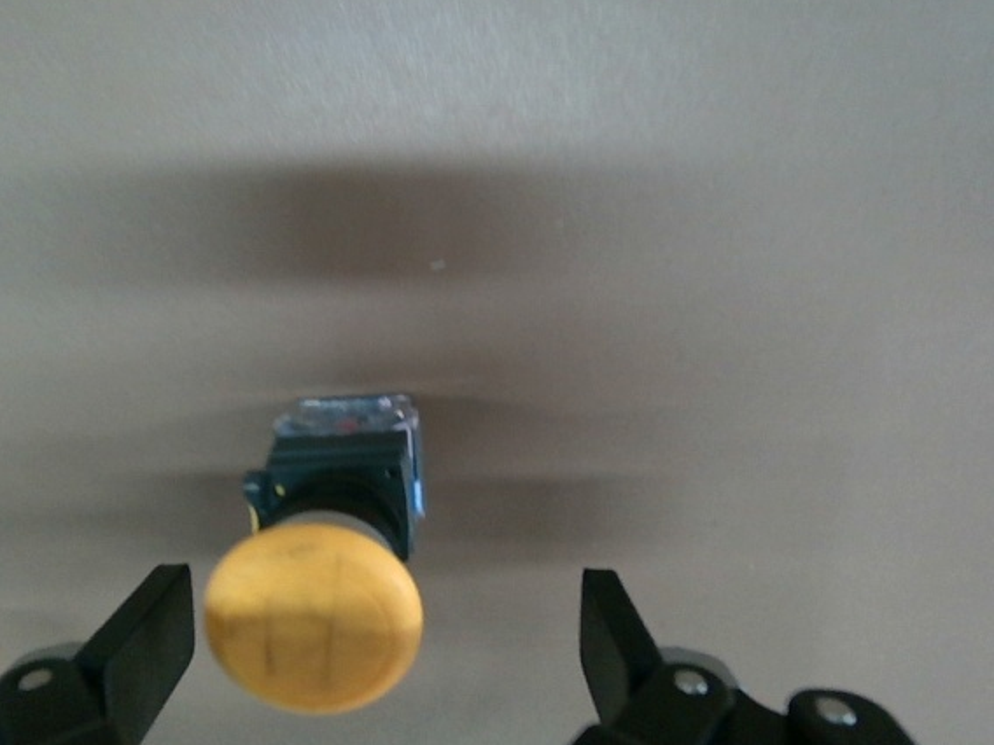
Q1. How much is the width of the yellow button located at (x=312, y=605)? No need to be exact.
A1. 4 centimeters

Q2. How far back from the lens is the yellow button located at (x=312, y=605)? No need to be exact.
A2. 12 centimeters

